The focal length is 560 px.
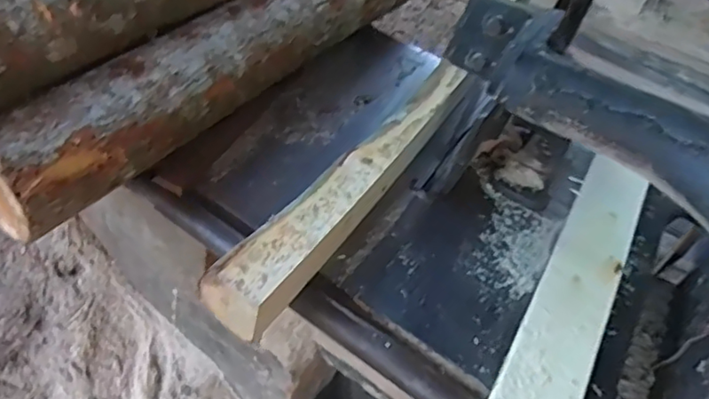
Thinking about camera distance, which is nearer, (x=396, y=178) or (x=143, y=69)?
(x=143, y=69)

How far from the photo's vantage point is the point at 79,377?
1.26 m

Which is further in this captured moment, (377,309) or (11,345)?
(11,345)

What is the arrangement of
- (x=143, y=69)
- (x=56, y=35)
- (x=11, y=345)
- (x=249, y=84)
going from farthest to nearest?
(x=11, y=345), (x=249, y=84), (x=143, y=69), (x=56, y=35)

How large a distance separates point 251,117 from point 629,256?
0.66 meters

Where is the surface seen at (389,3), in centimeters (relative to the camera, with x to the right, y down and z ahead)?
(7.2, -42.0, 121.8)

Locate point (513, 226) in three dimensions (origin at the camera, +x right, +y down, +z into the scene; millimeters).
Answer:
(251, 41, 981)

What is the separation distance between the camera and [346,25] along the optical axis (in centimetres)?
111.8

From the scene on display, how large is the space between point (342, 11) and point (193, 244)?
1.785 ft

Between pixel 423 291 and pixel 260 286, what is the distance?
27.5 centimetres

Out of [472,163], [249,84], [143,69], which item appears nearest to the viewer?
[143,69]

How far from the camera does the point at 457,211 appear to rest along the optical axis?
0.98 m

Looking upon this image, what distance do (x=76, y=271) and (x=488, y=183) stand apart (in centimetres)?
96.1

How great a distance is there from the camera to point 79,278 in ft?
4.24

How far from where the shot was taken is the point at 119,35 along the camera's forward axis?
786mm

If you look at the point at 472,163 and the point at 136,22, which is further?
the point at 472,163

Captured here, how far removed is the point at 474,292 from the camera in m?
0.87

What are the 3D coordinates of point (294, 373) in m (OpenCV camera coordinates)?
(-0.124, 0.343, 1.134)

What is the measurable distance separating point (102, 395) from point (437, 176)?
92.4 cm

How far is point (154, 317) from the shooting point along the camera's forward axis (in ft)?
4.43

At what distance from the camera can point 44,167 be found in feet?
2.14

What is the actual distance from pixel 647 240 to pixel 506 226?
9.11 inches

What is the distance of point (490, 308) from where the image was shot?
858 millimetres
